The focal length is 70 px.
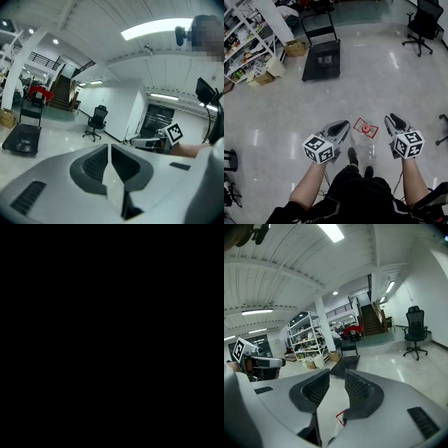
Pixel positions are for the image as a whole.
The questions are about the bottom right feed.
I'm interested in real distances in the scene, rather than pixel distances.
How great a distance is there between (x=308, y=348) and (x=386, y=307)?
617.3 cm

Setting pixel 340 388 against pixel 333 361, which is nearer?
pixel 340 388

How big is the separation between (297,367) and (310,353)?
0.922 m

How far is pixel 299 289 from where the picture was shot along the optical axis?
6.437 feet

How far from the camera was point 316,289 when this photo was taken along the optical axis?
2318 millimetres

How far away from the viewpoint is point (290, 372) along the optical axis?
215.1cm

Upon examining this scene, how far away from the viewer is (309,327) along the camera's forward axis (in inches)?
88.22

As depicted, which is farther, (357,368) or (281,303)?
(281,303)

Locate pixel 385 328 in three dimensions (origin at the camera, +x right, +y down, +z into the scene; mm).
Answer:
(2680, -400, 3043)

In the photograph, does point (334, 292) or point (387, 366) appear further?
point (334, 292)

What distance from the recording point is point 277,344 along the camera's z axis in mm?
4591

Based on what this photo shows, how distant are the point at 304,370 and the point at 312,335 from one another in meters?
1.336

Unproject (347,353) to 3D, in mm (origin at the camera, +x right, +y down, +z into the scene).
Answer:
(419, 668, 2421)

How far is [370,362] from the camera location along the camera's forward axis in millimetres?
1630

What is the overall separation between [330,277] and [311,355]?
3368 millimetres

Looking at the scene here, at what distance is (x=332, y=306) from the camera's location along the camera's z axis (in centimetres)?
859.2

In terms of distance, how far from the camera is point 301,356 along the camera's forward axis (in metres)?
3.099
